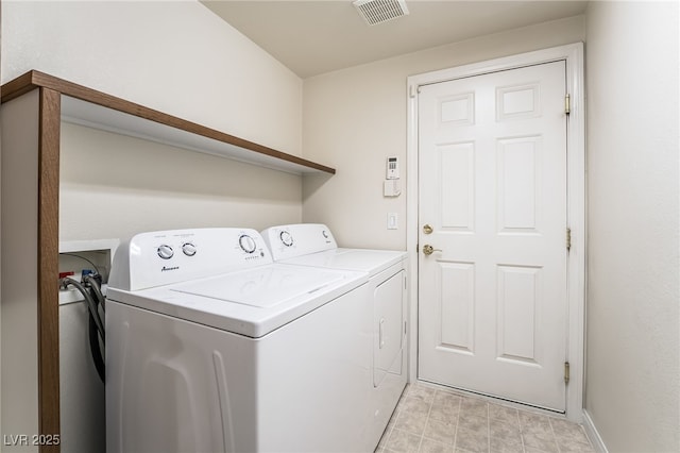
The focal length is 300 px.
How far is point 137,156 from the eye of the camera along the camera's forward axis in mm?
1320

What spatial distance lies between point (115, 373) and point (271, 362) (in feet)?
2.24

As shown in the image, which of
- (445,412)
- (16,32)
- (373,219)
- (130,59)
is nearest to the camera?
(16,32)

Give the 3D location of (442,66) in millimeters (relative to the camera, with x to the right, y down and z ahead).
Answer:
(690, -1077, 2014)

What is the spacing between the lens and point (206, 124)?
5.32 feet

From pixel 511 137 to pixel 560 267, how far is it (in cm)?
83

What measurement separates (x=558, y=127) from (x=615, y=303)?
1012 mm

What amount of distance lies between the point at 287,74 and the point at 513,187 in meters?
1.81

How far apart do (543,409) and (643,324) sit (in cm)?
101

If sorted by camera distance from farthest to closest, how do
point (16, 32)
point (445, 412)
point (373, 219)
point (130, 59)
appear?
1. point (373, 219)
2. point (445, 412)
3. point (130, 59)
4. point (16, 32)

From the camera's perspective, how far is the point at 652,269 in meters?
1.04

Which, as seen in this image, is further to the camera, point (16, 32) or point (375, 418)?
point (375, 418)

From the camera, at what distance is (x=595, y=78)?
1543mm

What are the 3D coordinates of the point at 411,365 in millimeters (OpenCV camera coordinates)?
(501, 969, 2090)

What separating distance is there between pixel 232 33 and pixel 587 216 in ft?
7.58

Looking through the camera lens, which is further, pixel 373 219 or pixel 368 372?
pixel 373 219

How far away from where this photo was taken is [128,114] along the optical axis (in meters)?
1.01

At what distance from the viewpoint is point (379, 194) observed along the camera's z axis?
2.21m

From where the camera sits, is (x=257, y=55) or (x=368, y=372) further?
(x=257, y=55)

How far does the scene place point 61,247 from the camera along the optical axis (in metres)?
1.04

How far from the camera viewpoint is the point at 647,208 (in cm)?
107

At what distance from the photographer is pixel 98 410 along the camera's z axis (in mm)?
1168

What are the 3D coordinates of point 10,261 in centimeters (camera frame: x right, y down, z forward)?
(-94, 10, 86)
